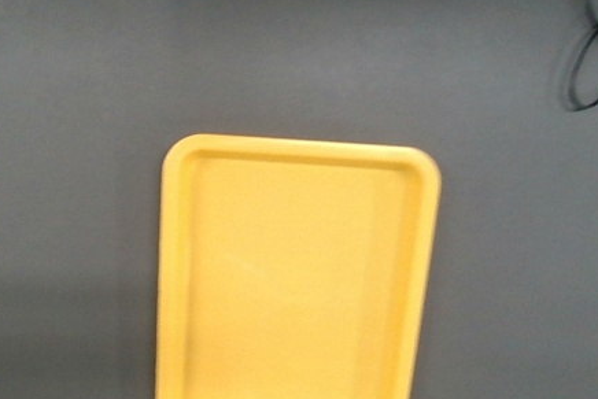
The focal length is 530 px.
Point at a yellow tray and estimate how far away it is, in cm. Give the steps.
Location: (292, 295)
Edges: (158, 288), (423, 306)
Apparent size = √((423 − 158)² + (306 − 288)²) = 266 px
True size ≈ 26.7 cm
Distance from the camera = focal length × true size / apparent size = 530 × 26.7 / 266 = 53.2 cm
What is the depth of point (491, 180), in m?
0.529
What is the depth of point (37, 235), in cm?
56.2
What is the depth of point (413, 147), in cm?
52.6
